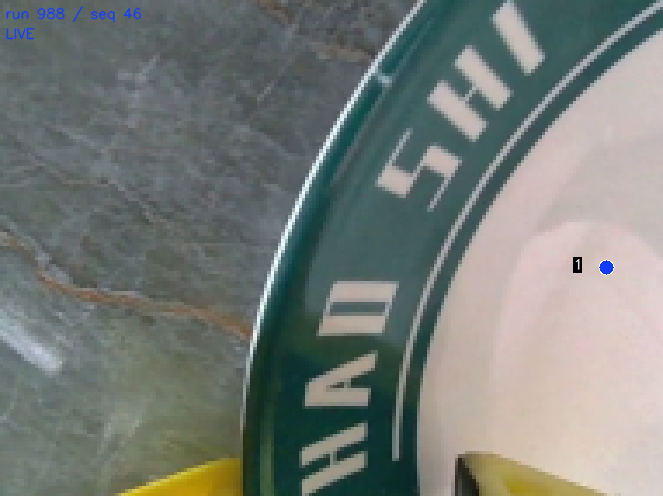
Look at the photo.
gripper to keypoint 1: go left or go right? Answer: Right
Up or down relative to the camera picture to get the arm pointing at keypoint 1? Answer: Up
